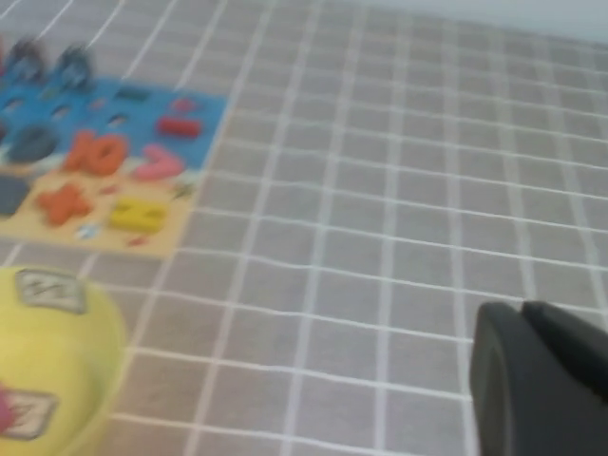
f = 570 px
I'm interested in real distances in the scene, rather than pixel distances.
A straight line from point (x=63, y=339) to point (x=97, y=67) would be 279 mm long.
Point (x=446, y=37) sits deeper in the scene than point (x=207, y=321), by 265 mm.
Of point (x=97, y=67) and point (x=415, y=350), the camera is closer to point (x=415, y=350).
The depth of point (x=545, y=85) is 569 mm.
In this image, the depth of point (x=336, y=222) is roughly 416 mm.
Looking through the camera, point (x=63, y=339) is about 324 mm away.
